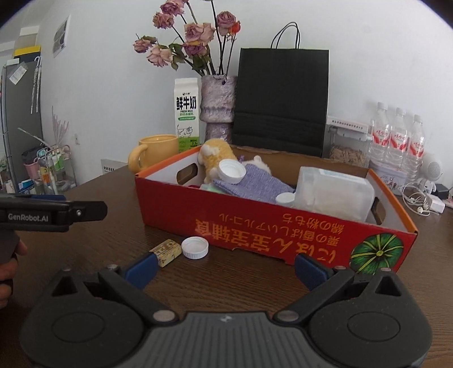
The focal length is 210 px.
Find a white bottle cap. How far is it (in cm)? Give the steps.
Location: (195, 247)
Edges: (181, 248), (208, 248)
Size in pixels = 208 - 181 = 27 px
Actual size ~ 2.9 cm
Distance from the camera = focal length * actual size / size in pixels = 210 * 2.9 / 27 = 22.6 cm
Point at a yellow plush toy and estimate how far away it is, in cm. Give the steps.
Location: (216, 150)
Edges: (203, 164), (231, 148)
Size in pixels = sqrt((231 - 203)**2 + (164 - 148)**2) = 32 px
Actual size ~ 5.5 cm
Distance from the camera = focal length * actual size / size in pixels = 210 * 5.5 / 32 = 36.1 cm
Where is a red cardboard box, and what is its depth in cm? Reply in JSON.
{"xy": [272, 230], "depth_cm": 20.1}
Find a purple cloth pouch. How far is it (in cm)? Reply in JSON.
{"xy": [258, 185], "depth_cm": 32.3}
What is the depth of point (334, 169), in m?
0.356
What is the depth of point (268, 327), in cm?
5.0
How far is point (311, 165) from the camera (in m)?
0.371
